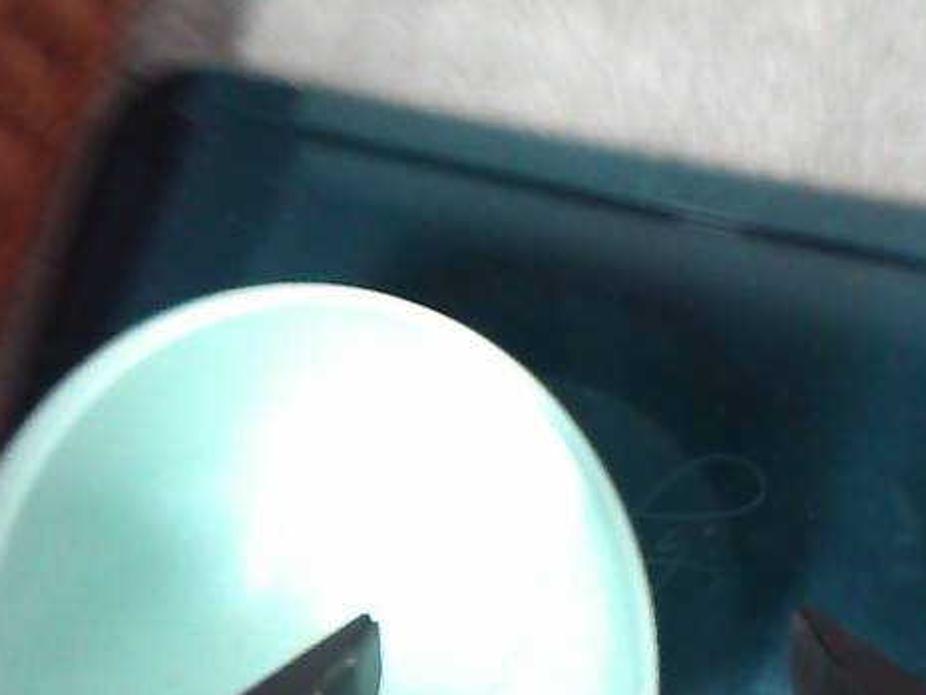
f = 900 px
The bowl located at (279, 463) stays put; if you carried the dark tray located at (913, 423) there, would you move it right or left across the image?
Left
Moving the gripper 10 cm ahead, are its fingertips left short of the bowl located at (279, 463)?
No
